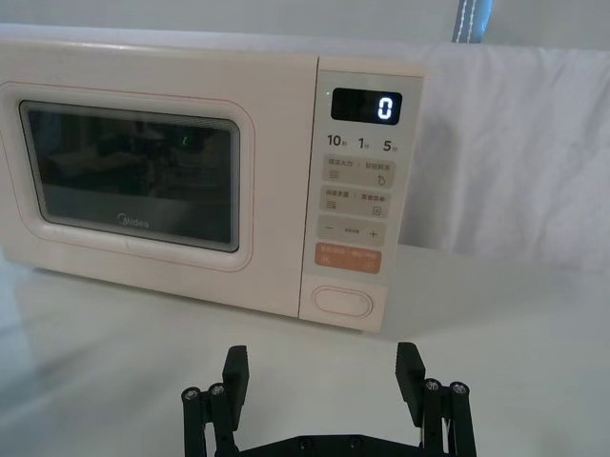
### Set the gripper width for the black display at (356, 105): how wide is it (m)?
0.023 m.

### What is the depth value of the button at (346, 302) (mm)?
356 mm.

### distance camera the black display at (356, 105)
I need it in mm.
289 mm.

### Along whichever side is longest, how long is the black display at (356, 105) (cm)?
5.2 cm.

